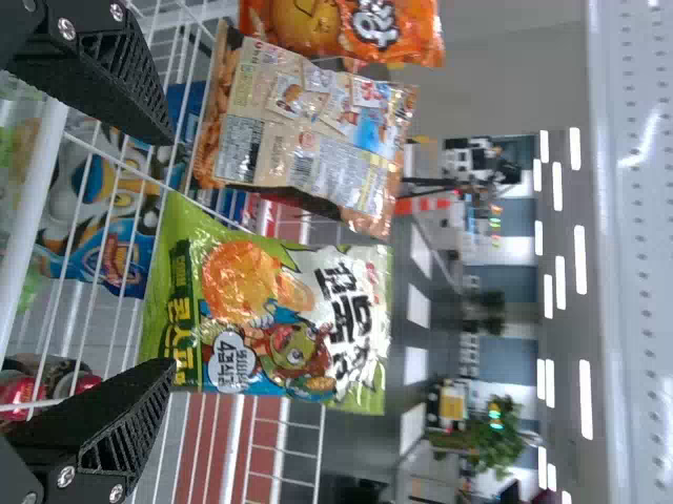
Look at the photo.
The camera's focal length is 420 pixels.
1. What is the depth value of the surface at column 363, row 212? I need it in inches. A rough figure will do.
17
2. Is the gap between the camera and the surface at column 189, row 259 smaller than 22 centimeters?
No
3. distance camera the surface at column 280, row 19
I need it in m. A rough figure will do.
0.43
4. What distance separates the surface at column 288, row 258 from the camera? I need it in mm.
378
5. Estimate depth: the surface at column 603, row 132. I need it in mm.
378
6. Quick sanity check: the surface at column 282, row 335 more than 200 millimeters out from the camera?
Yes
